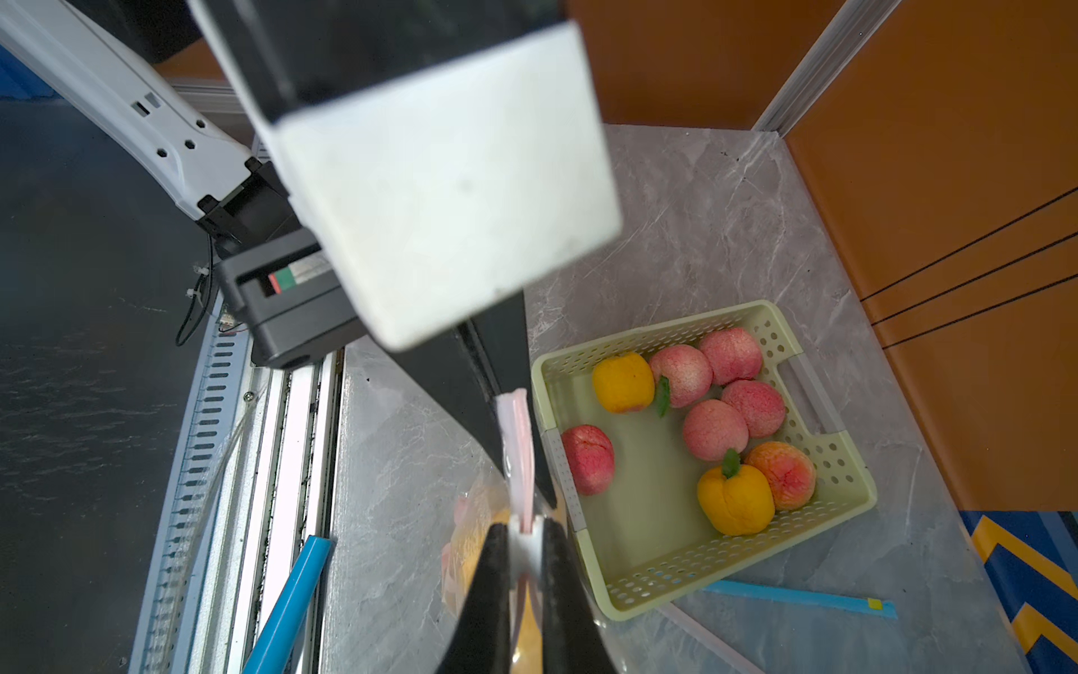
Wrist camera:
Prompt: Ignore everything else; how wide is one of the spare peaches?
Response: About 6.2 cm

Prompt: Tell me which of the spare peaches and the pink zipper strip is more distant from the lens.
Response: The spare peaches

